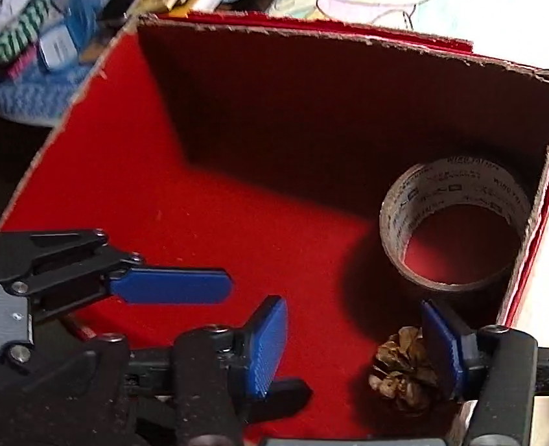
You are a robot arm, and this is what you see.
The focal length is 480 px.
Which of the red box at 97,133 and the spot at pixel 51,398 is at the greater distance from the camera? The red box at 97,133.
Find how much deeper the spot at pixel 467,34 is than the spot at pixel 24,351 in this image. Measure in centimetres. 18.0 cm.
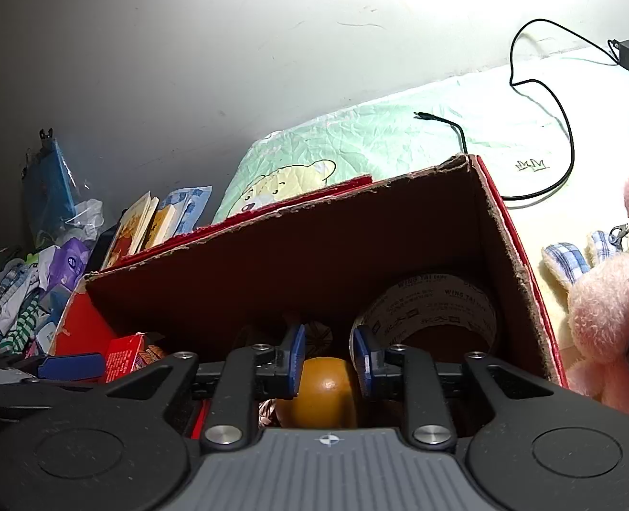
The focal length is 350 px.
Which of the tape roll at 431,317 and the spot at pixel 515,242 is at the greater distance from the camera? The tape roll at 431,317.
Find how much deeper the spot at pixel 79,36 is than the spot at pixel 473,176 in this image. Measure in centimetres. 32.7 cm.
